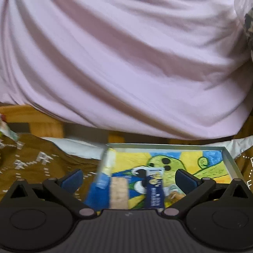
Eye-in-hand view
**Farther one, the pink shirt @ (118, 68) or the brown cloth @ (31, 167)?
A. the pink shirt B. the brown cloth**
A

**Is point (52, 181) less than 8.3 inches away from where the picture was taken?
A. No B. Yes**
B

**Is it more than 10 inches from the camera to point (130, 78)?
A. No B. Yes**
B

**depth of the tray @ (231, 159)
A. 5.7 inches B. 12.4 inches**
B

**How far into the scene is point (226, 96), counting from the camera?
A. 28.3 inches B. 92.5 inches C. 15.7 inches D. 51.2 inches**
C

